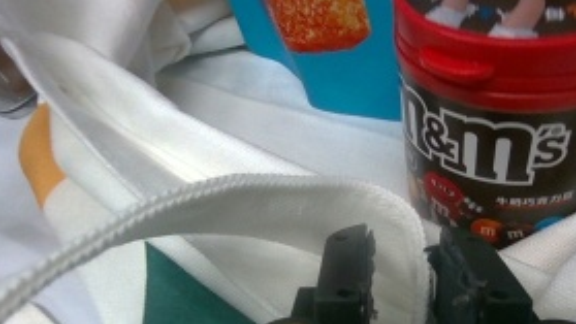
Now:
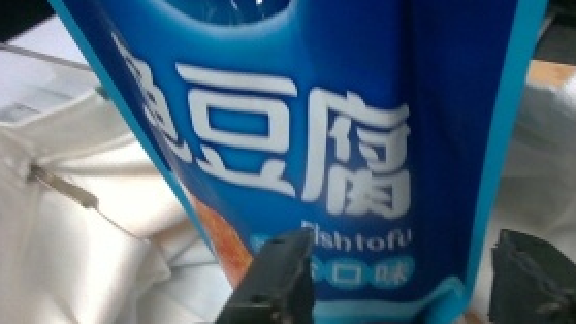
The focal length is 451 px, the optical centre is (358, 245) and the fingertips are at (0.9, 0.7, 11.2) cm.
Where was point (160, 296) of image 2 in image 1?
[179, 80]
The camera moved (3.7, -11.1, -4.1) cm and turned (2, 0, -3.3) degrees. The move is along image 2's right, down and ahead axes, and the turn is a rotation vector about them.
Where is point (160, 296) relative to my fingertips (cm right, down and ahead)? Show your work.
Match in image 1: (179, 80)
Lens distortion: small
Without the rotation = (179, 80) rotated by (-2, 0, 3.3) degrees = (190, 88)
Disparity in y = 88 - 296 = -208 px
Pixels from centre = 88 - 245 = -157 px
Depth = (focal length * move down - pixels from centre * move ahead) / disparity = (451 * (-11.1) - (-157) * (-4.1)) / (-208) = (-5006.1 - 643.7) / (-208) = -5649.8 / (-208) = 27.2 cm
Right of the camera = (x - centre x) * depth / focal length = (160 - 358) * 27.2 / 451 = -11.9 cm
Down from the camera = (y - centre y) * depth / focal length = (296 - 245) * 27.2 / 451 = 3.1 cm
Offset = (right, down, depth) - fingertips = (-11.9, 3.1, 27.2) - (0.9, 0.7, 11.2) = (-12.8, 2.4, 16.0) cm
Between the fingers? no
